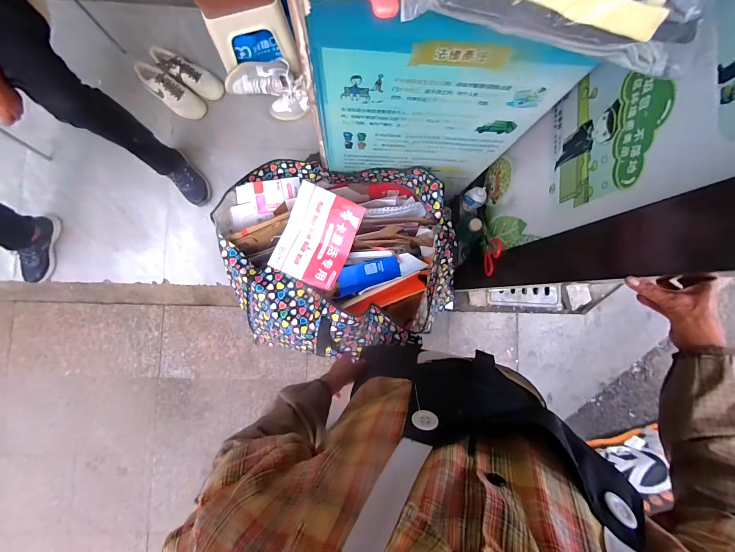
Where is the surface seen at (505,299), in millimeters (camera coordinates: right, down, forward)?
(594, 99, 1381)

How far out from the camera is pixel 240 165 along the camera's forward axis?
1345mm

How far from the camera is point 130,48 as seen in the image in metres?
1.299

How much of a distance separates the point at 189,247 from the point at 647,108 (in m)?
1.424

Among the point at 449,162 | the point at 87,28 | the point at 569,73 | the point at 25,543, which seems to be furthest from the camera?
the point at 87,28

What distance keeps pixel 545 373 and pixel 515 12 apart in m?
1.359

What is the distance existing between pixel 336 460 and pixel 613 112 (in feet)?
2.312

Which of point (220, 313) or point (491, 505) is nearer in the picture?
point (491, 505)

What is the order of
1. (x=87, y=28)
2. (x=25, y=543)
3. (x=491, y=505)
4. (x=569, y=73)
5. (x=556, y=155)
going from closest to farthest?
(x=491, y=505), (x=569, y=73), (x=556, y=155), (x=25, y=543), (x=87, y=28)

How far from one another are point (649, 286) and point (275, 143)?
134.7 cm

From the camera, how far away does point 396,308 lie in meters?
1.016

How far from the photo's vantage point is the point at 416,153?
88.0cm

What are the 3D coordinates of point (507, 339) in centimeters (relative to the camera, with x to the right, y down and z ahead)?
(58.9, 26.7, 135.7)

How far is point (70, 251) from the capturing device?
127.8 centimetres

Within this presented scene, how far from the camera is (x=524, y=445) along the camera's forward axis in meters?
0.270

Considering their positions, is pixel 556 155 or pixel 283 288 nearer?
pixel 556 155

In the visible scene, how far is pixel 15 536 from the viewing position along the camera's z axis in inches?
41.50

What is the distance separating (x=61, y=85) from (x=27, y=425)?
3.738ft

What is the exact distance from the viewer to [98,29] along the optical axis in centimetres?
119.5

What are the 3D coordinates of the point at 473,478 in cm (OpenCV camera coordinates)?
(7.5, 14.3, 22.8)

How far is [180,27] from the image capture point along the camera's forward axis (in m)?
1.358

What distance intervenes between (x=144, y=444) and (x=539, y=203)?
1549 millimetres
